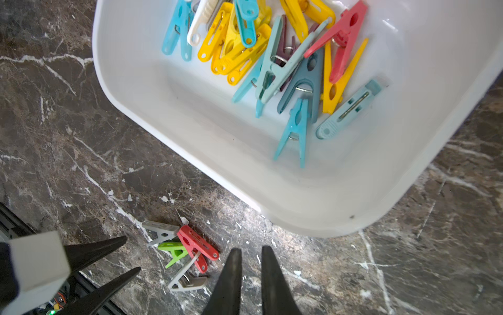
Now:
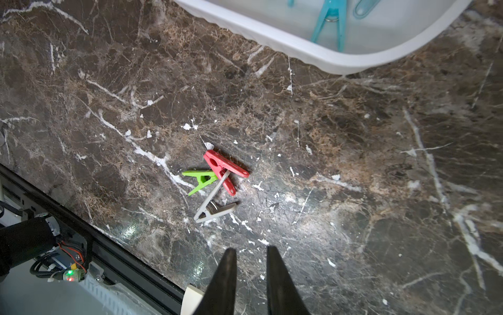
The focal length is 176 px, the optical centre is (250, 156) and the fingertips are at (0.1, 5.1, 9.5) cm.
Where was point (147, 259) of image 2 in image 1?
[126, 309]
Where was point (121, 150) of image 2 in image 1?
[104, 206]
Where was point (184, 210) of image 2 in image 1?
[160, 272]
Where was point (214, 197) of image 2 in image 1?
[187, 270]
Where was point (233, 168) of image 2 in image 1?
[204, 251]
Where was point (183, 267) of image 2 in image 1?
out of view
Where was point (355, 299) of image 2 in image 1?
out of view
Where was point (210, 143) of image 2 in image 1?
[185, 218]
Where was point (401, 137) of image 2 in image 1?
[355, 250]
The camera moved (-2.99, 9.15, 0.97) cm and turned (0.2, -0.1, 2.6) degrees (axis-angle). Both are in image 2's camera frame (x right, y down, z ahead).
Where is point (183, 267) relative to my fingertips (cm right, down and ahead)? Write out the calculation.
Same point in image 1: out of view, so can't triangulate
Estimated depth ≈ 25.4 cm
Right of the camera ≈ -9.7 cm
Down from the camera ≈ 15.0 cm
Offset = (right, down, depth) − fingertips = (-9.7, 15.0, 25.4) − (0.1, 5.1, 9.5) = (-9.8, 9.9, 15.9) cm
Between the fingers? no
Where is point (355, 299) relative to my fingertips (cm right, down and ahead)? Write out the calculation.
Same point in image 1: out of view, so can't triangulate
Estimated depth ≈ 18.3 cm
Right of the camera ≈ 10.9 cm
Down from the camera ≈ 13.9 cm
Offset = (right, down, depth) − fingertips = (10.9, 13.9, 18.3) − (0.1, 5.1, 9.5) = (10.8, 8.8, 8.8) cm
Between the fingers? no
